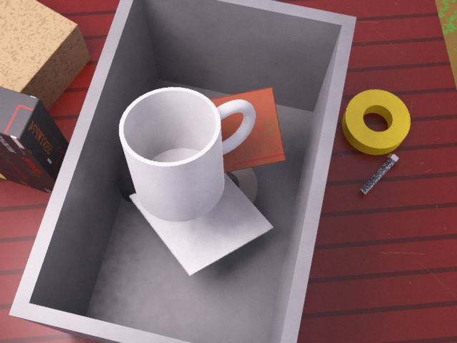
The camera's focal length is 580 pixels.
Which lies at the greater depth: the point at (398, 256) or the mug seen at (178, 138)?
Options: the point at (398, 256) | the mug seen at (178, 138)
the point at (398, 256)
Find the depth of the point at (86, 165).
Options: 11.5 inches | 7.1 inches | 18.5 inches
18.5 inches
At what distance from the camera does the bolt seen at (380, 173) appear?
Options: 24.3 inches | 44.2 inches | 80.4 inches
24.3 inches
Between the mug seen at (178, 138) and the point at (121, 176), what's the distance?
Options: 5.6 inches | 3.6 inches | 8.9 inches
3.6 inches
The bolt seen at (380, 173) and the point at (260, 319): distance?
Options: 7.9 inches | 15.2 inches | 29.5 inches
7.9 inches
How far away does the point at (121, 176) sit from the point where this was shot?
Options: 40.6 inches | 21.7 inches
21.7 inches
